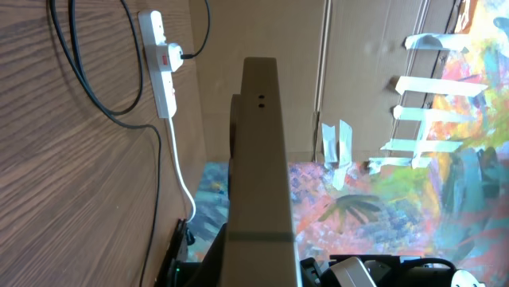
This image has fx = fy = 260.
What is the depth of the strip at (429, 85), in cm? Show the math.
True span ≈ 34.9 cm
Edges: (396, 85), (487, 87)
Span in pixels = √((487 - 396)² + (87 - 85)²) = 91 px
Distance = focal length · true span / span in pixels = 260 · 34.9 / 91 = 99.7 cm
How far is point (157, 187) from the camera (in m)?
0.541
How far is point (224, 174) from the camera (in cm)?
111.9
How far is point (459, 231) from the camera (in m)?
1.308
